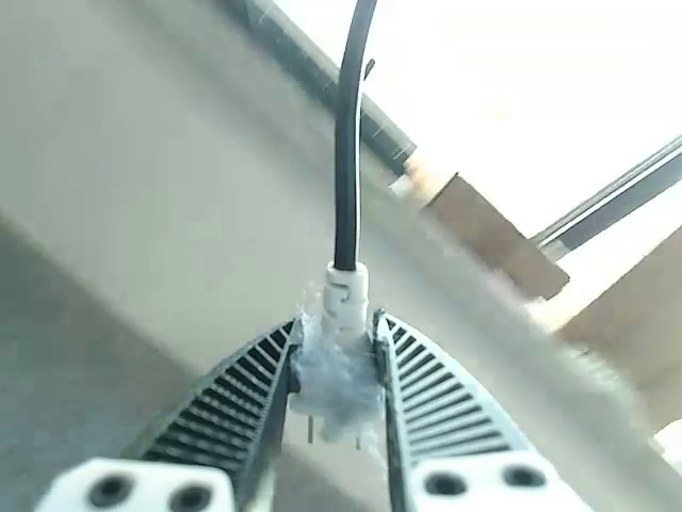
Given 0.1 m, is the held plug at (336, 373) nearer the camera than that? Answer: no
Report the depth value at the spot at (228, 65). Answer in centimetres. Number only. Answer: 38.5
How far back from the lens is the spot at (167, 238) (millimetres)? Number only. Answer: 444
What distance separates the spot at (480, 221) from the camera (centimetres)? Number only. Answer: 42.6
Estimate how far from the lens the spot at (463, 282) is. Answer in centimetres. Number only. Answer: 41.7
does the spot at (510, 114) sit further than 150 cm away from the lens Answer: no
